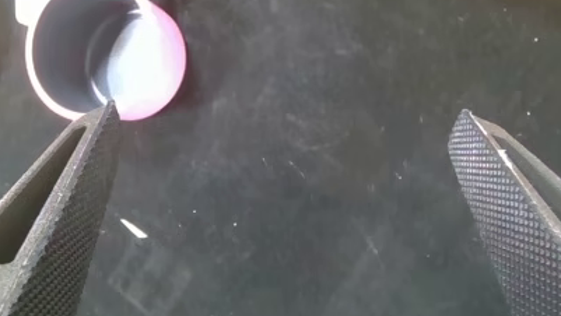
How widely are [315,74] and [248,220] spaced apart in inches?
4.00

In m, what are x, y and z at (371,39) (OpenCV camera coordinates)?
(0.054, -0.071, 0.274)

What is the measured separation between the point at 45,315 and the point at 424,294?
23.6cm

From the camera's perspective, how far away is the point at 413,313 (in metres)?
0.273

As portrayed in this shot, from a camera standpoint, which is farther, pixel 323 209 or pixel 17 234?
pixel 323 209

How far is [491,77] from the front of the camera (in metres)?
0.260

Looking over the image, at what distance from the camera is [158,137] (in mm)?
307

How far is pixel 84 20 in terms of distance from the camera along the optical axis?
302 mm

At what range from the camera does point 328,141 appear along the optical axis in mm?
282

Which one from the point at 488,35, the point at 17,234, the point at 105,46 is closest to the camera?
the point at 17,234

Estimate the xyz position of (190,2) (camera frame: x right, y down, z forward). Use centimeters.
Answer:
(-6.0, -10.5, 29.9)

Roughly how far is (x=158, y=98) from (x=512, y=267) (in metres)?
0.225

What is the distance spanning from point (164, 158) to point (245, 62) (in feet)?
0.281

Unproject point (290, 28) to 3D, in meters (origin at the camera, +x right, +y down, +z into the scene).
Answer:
(0.006, -0.081, 0.285)

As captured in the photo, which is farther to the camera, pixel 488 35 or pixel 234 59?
pixel 234 59

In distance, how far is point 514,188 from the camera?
9.6 centimetres

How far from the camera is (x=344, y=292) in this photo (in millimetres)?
282

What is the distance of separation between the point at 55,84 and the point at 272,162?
0.147 metres

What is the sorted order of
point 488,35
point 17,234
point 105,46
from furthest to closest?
point 105,46, point 488,35, point 17,234

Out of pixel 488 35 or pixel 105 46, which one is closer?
pixel 488 35

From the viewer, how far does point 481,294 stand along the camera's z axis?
26.5 centimetres

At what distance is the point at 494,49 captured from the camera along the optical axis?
0.259m

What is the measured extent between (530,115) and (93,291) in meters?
0.306
